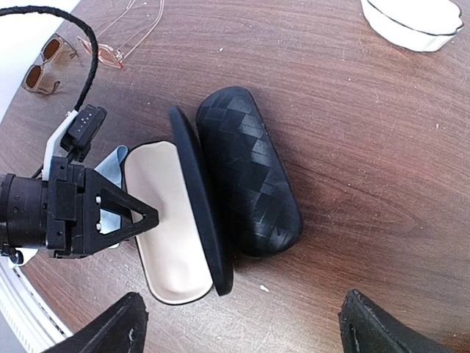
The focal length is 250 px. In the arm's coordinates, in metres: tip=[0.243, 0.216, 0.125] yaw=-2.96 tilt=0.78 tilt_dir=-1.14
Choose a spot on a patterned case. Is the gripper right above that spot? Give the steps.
Patterned case: at (258, 204)
Where the gripper would land: (275, 282)
Error right in the image ≈ -0.005 m
Error up in the image ≈ 0.061 m
Image right, in the arm's axes = (cos(yaw), sin(yaw)) = (cos(-2.96), sin(-2.96)) = (-0.984, -0.181)
Image up, in the arm's axes = (-sin(yaw), cos(yaw)) = (0.181, -0.984)
Move = error right × image right + error up × image up = -0.005 × (-0.984, -0.181) + 0.061 × (0.181, -0.984) = (0.016, -0.059) m
Goal = tip + move = (0.243, 0.216) + (0.016, -0.059) = (0.259, 0.157) m
Length of the move = √(0.016² + (-0.059)²) = 0.061 m
Lined up (within 0.02 m)? 0.061 ≥ 0.02, so no
